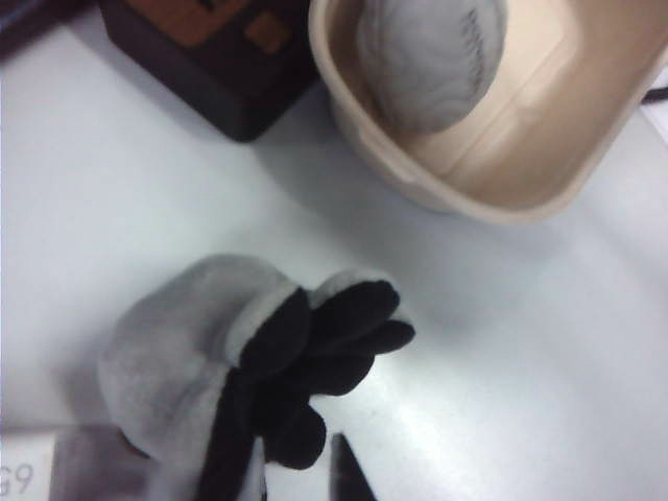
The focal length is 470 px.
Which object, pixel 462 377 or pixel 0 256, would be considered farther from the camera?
pixel 462 377

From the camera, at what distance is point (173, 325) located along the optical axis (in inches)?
4.43

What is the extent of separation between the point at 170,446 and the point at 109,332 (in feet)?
0.222

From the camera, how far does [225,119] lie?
17.3cm

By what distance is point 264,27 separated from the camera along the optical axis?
167 mm

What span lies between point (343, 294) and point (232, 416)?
0.038 m

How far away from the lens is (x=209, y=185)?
17.9cm

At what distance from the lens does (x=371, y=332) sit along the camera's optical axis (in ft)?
0.439

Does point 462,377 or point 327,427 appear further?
point 462,377

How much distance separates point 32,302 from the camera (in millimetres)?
151

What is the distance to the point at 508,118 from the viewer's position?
225 mm

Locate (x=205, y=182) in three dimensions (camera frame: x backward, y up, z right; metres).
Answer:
(-0.179, 0.026, -0.052)

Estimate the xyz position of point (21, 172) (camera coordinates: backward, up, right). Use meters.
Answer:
(-0.161, 0.027, -0.109)

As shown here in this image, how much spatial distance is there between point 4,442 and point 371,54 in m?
0.154

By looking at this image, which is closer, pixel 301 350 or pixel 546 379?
pixel 301 350

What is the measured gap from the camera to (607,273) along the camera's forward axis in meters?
0.223

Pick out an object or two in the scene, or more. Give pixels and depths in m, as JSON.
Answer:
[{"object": "black underside", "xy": [312, 365], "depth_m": 0.132}]

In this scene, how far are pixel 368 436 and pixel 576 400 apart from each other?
0.305 feet
